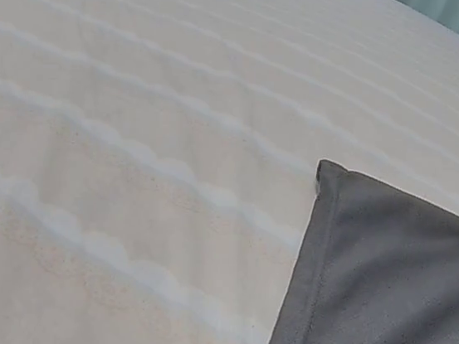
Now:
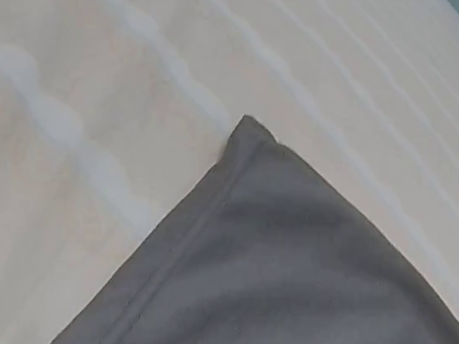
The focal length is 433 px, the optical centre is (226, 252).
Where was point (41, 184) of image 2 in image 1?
[230, 233]
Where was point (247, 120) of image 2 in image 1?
[324, 163]
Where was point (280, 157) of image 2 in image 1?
[355, 178]
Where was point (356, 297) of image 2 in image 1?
[437, 251]
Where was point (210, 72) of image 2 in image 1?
[285, 140]
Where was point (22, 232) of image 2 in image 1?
[234, 261]
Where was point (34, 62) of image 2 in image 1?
[186, 165]
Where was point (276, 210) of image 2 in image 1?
[366, 212]
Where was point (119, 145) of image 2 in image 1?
[259, 200]
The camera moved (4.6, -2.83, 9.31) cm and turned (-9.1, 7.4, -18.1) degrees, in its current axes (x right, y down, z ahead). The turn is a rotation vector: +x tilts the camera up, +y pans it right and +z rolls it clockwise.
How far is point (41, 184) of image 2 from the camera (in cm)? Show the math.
Match in image 1: (230, 233)
Lens distortion: too large to triangulate
Depth by eye: about 14.4 cm
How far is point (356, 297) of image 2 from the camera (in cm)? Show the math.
Match in image 1: (437, 251)
Lens distortion: too large to triangulate
Depth by eye: about 20.2 cm
